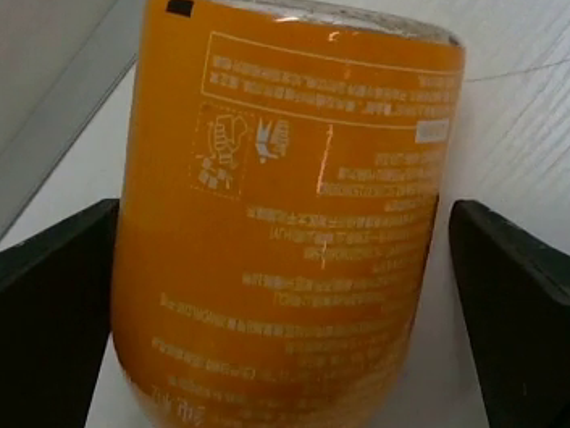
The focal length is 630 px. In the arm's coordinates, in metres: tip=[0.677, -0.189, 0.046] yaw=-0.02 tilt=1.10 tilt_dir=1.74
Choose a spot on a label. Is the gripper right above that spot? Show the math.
Label: at (285, 157)
Where the gripper would land: (299, 215)
Gap right in the image ≈ 0.018 m, after correcting for the viewing angle (in raw pixels, the point is left of the landing spot)
Gap up in the image ≈ 0.006 m
Image right, in the arm's axes = (cos(yaw), sin(yaw)) = (cos(-0.02), sin(-0.02)) = (1.000, -0.020)
Image up, in the arm's axes = (-sin(yaw), cos(yaw)) = (0.020, 1.000)
Move = gap right × image right + gap up × image up = 0.018 × (1.000, -0.020) + 0.006 × (0.020, 1.000) = (0.018, 0.006) m
Goal = tip + move = (0.677, -0.189) + (0.018, 0.006) = (0.695, -0.183) m
Distance to move = √(0.018² + 0.006²) = 0.019 m
Lined up (within 0.02 m)? 0.019 < 0.02, so yes
